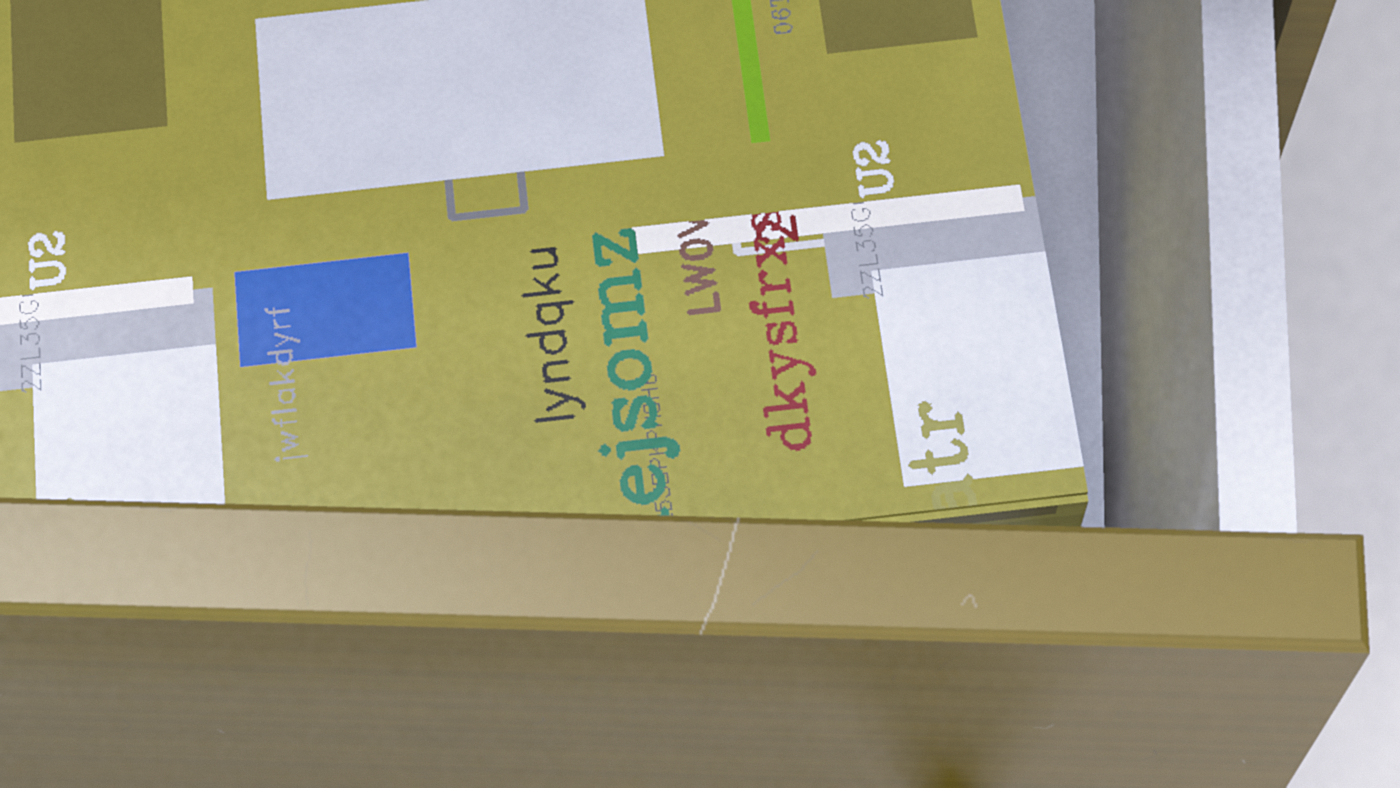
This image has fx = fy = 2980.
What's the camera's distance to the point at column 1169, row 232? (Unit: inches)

approximately 14.2 inches

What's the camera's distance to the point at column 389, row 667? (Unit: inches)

approximately 11.7 inches

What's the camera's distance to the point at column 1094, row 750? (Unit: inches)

approximately 12.4 inches

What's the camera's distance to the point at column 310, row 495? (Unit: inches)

approximately 16.1 inches

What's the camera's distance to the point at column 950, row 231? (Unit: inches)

approximately 16.6 inches

